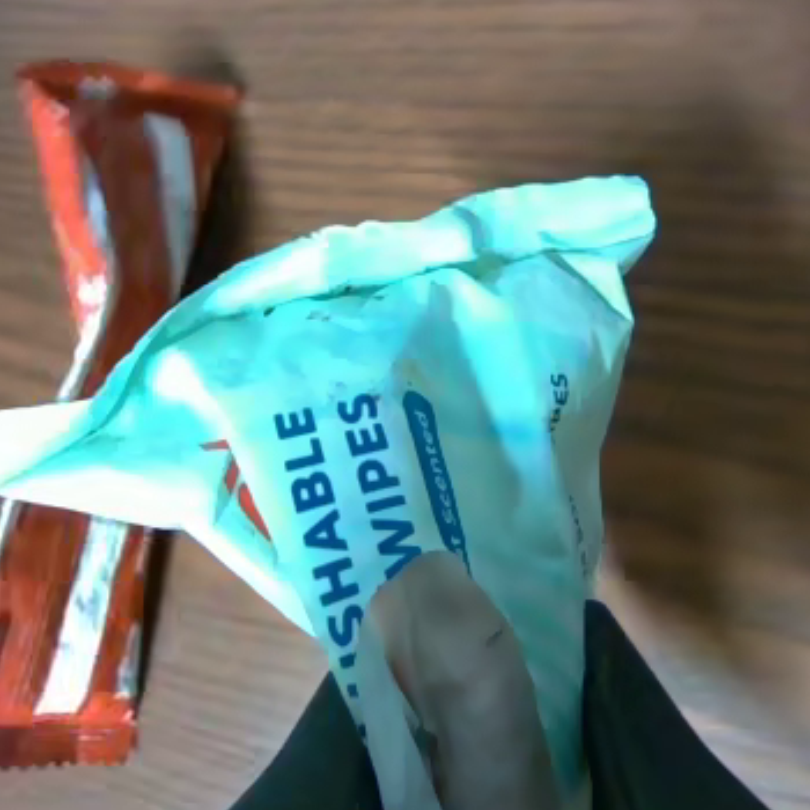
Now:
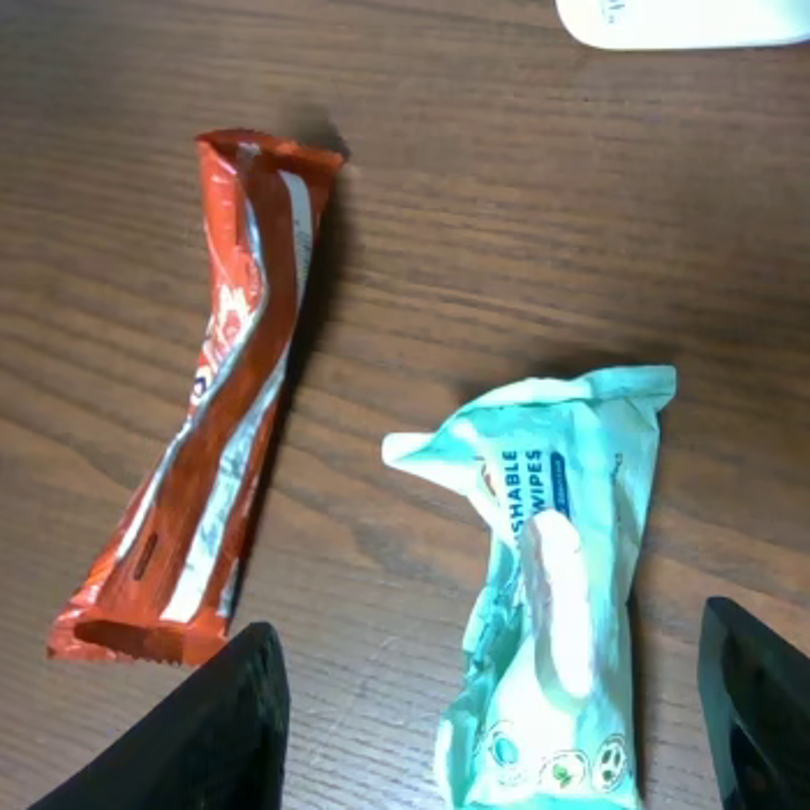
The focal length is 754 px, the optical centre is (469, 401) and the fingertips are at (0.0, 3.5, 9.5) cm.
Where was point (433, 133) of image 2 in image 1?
[350, 47]
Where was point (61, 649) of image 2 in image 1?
out of view
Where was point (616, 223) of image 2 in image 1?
[595, 146]
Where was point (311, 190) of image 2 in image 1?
[194, 138]
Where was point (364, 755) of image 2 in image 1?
out of view
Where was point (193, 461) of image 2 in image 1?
[46, 516]
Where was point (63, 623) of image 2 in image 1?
out of view
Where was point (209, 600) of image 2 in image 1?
[102, 682]
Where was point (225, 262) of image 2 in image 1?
[76, 242]
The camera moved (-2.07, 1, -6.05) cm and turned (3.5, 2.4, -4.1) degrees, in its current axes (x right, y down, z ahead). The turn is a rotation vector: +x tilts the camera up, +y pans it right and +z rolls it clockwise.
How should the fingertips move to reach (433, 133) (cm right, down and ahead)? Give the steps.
Same point in image 1: (350, 47)
Lens distortion: small
Without the rotation = (350, 47) rotated by (-3.5, -2.4, 4.1) degrees = (345, 91)
Shift in x = 345 − 433 = -88 px
Pixels from centre = 345 − 469 = -124 px
Depth = (focal length × move right − pixels from centre × move ahead) / shift = (754 × (-2.07) − (-124) × (-6.05)) / (-88) = (-1560.78 − 750.2) / (-88) = -2310.98 / (-88) = 26.3 cm
Right of the camera = (x − centre x) × depth / focal length = (433 − 469) × 26.3 / 754 = -1.3 cm
Down from the camera = (y − centre y) × depth / focal length = (133 − 401) × 26.3 / 754 = -9.3 cm
From the fingertips = (right, down, depth) − fingertips = (-1.3, -9.3, 26.3) − (0.0, 3.5, 9.5) = (-1.3, -12.8, 16.8) cm
Between the fingers? no
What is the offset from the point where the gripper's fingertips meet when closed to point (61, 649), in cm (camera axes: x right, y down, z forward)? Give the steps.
Same point in image 1: out of view, so can't triangulate
Depth ≈ 21.2 cm
Right of the camera = (x − centre x) × depth / focal length = (61 − 469) × 21.2 / 754 = -11.5 cm
Down from the camera = (y − centre y) × depth / focal length = (649 − 401) × 21.2 / 754 = 7.0 cm
From the fingertips = (right, down, depth) − fingertips = (-11.5, 7.0, 21.2) − (0.0, 3.5, 9.5) = (-11.5, 3.5, 11.7) cm
Between the fingers? no
